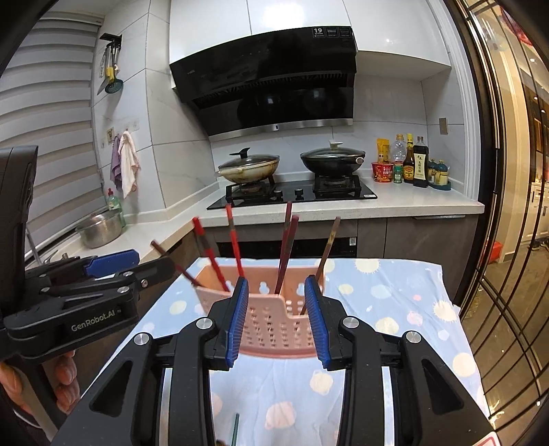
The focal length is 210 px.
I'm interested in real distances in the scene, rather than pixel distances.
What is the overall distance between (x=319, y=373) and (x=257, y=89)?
1.157 meters

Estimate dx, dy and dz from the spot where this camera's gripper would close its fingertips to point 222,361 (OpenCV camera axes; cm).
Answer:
(-2.0, 1.0, -6.5)

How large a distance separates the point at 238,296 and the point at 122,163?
1012 mm

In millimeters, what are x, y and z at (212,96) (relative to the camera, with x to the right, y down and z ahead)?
(-332, -702, 915)

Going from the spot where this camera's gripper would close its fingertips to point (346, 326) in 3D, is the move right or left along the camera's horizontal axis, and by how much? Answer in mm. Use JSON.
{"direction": "right", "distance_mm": 27}

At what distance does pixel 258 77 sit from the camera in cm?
79.9

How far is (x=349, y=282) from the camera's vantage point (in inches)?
17.83

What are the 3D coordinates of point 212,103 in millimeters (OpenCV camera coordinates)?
(-353, -713, 998)

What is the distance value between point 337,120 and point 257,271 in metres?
1.088

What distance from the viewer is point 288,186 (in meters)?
1.147

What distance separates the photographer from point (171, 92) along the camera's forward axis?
0.839 metres

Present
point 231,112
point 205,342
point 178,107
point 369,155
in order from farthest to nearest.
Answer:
point 369,155 → point 231,112 → point 178,107 → point 205,342

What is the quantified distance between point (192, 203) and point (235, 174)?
1.003ft

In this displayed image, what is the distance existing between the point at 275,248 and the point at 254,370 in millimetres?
602

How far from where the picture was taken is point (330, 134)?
1.154 meters

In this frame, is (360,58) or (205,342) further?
(360,58)

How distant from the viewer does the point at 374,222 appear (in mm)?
747

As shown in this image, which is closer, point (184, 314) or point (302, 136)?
point (184, 314)

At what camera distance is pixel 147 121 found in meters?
0.723

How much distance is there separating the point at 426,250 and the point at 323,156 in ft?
2.005

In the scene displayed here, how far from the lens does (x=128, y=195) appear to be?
89.0 cm

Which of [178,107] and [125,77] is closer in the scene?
[125,77]

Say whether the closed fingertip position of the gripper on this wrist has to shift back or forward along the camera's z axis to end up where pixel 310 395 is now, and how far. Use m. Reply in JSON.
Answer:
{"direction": "forward", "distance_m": 0.104}

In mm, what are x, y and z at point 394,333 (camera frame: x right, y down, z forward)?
(211, 182, 304)

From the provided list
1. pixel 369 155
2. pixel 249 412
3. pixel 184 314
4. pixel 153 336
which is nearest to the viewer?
pixel 249 412

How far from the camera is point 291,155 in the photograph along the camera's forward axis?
1.246 meters

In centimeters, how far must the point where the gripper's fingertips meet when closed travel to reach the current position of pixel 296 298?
20.8
